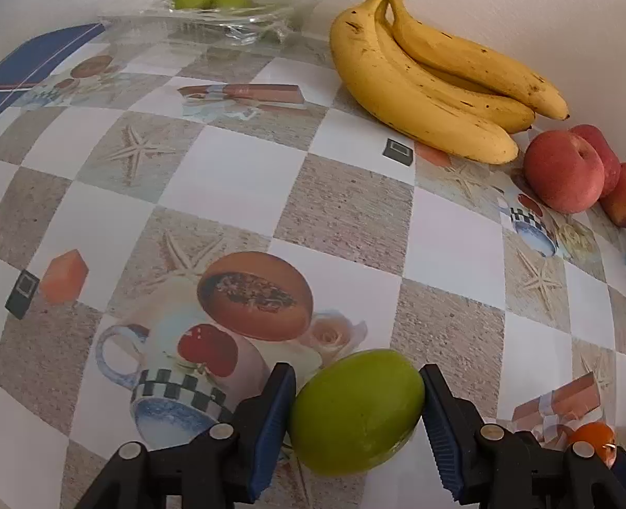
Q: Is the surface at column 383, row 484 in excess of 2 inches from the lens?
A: yes
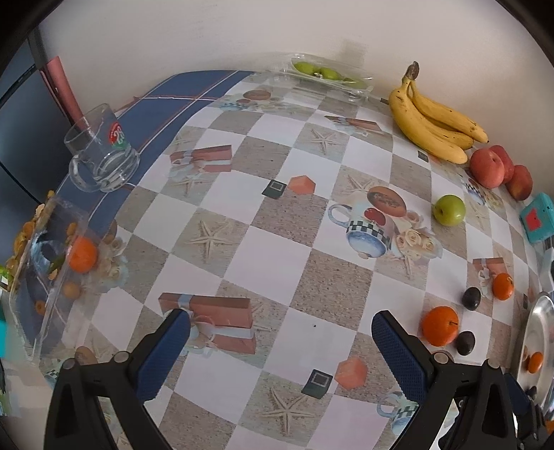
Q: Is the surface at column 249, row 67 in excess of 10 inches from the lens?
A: yes
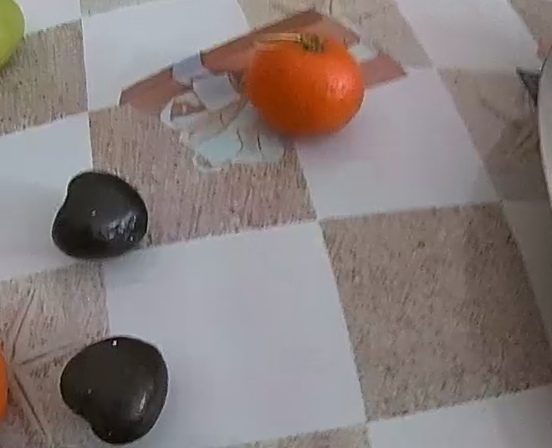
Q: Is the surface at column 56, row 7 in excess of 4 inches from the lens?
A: yes
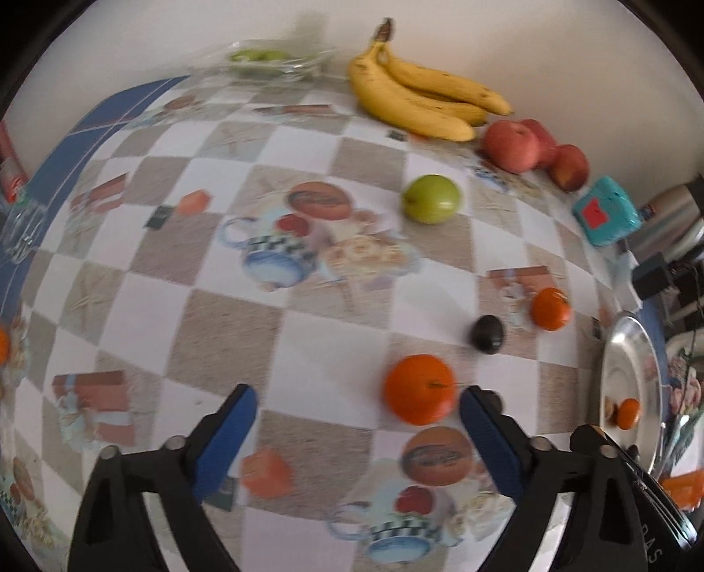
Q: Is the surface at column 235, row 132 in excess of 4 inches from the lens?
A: yes
